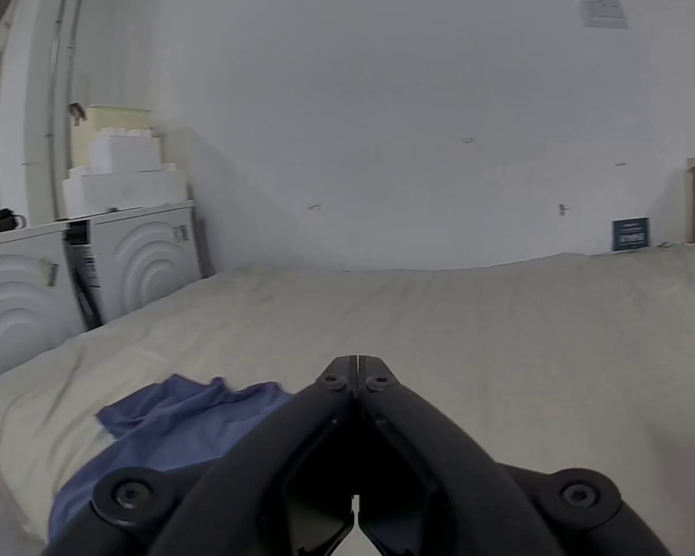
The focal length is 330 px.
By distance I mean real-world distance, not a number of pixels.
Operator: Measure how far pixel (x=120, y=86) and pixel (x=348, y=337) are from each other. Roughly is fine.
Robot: 83 inches.
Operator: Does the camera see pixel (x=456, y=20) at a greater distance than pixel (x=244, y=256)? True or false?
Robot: False.
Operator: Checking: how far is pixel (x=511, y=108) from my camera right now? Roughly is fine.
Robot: 38 inches.
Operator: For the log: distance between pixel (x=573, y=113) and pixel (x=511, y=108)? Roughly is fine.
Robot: 10 inches.
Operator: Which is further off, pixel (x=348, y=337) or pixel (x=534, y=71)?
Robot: Pixel (x=534, y=71).
